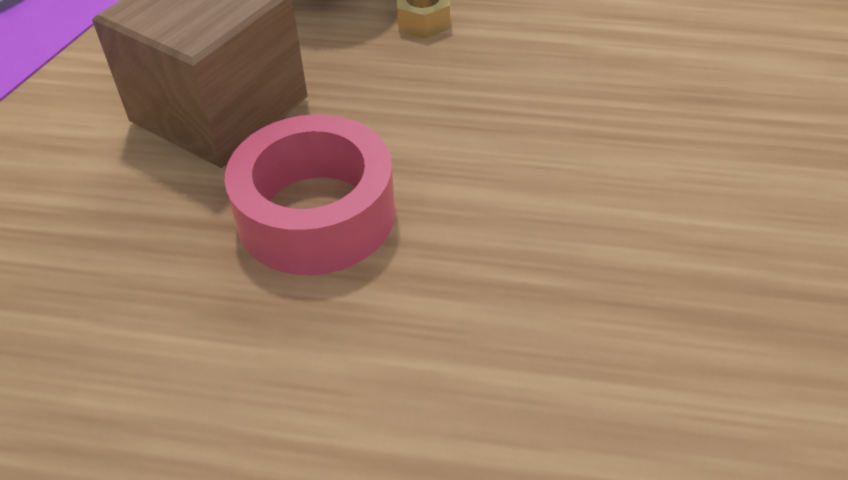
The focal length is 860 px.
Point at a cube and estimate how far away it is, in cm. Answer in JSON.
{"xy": [204, 68], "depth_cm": 24.5}
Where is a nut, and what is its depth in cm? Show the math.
Position in the image: (423, 17)
Opposite edges: (398, 19), (449, 19)
Apparent size = 449 - 398 = 51 px
Physical size ~ 1.9 cm
Depth = focal length * physical size / apparent size = 860 * 1.9 / 51 = 32.0 cm
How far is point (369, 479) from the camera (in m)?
0.200
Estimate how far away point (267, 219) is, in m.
0.230
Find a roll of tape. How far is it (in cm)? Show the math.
Position in the image: (319, 228)
Opposite edges: (229, 201), (393, 188)
Apparent size = sqrt((393 - 229)**2 + (201 - 188)**2) = 165 px
Physical size ~ 4.5 cm
Depth = focal length * physical size / apparent size = 860 * 4.5 / 165 = 23.5 cm
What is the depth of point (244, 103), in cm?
26.6
